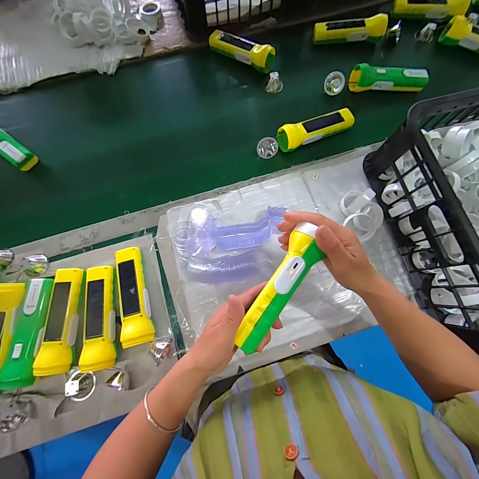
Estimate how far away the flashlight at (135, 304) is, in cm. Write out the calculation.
Endpoints: (131, 247), (138, 345)
Real size ~ 17.0 cm
Size in the image = sqrt((138 - 131)**2 + (345 - 247)**2) = 98 px
Focal length ~ 220 px
Distance = focal length * real size / size in the image = 220 * 17.0 / 98 = 38.2 cm
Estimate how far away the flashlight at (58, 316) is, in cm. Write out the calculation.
Endpoints: (76, 268), (49, 375)
Real size ~ 18.8 cm
Size in the image = sqrt((76 - 49)**2 + (375 - 268)**2) = 110 px
Distance = focal length * real size / size in the image = 220 * 18.8 / 110 = 37.6 cm
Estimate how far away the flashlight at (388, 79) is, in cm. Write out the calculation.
Endpoints: (349, 77), (429, 77)
Real size ~ 17.9 cm
Size in the image = 429 - 349 = 80 px
Distance = focal length * real size / size in the image = 220 * 17.9 / 80 = 49.2 cm
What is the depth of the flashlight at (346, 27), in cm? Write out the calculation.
Endpoints: (312, 37), (387, 26)
Real size ~ 18.1 cm
Size in the image = sqrt((387 - 312)**2 + (37 - 26)**2) = 76 px
Distance = focal length * real size / size in the image = 220 * 18.1 / 76 = 52.4 cm
